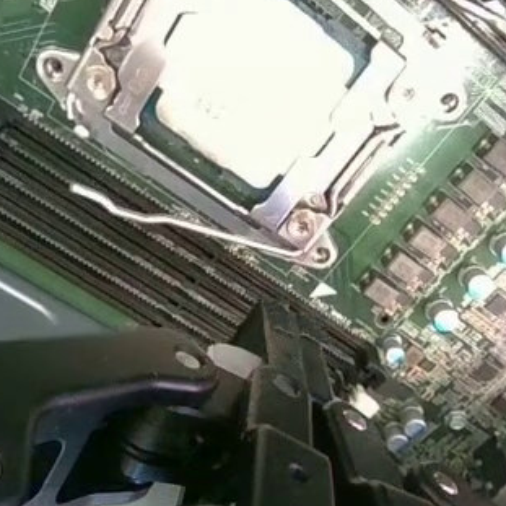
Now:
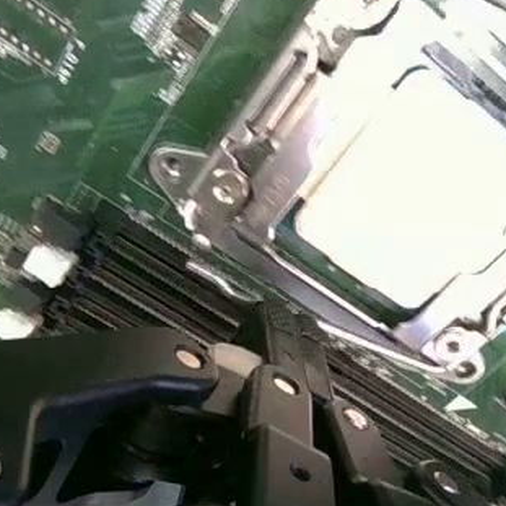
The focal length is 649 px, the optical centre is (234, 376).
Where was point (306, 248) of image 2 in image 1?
[170, 136]
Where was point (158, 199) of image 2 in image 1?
[45, 97]
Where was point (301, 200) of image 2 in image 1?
[160, 90]
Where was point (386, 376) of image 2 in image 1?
[254, 263]
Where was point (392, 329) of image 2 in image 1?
[250, 212]
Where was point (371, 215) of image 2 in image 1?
[218, 102]
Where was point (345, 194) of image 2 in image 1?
[194, 83]
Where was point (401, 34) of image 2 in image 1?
out of view
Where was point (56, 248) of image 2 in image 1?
out of view
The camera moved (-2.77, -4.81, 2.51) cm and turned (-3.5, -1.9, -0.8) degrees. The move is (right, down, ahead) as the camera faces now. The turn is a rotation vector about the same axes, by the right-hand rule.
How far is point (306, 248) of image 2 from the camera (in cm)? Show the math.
In image 1: (170, 136)
Lens distortion: small
Corrected for the turn = (170, 136) rotated by (3.5, 1.9, 0.8) degrees = (194, 90)
Parallax in y = 90 - 248 = -158 px
Pixels from centre = 90 - 376 = -286 px
Depth = (focal length * move down - pixels from centre * move ahead) / parallax = (649 * (-4.81) - (-286) * 2.51) / (-158) = (-3121.69 - (-717.86)) / (-158) = -2403.83 / (-158) = 15.2 cm
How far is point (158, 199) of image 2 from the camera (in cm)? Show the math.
In image 1: (45, 97)
Lens distortion: small
Corrected for the turn = (45, 97) rotated by (3.5, 1.9, 0.8) degrees = (67, 49)
Parallax in y = 49 - 199 = -150 px
Pixels from centre = 49 - 376 = -327 px
Depth = (focal length * move down - pixels from centre * move ahead) / parallax = (649 * (-4.81) - (-327) * 2.51) / (-150) = (-3121.69 - (-820.77)) / (-150) = -2300.92 / (-150) = 15.3 cm
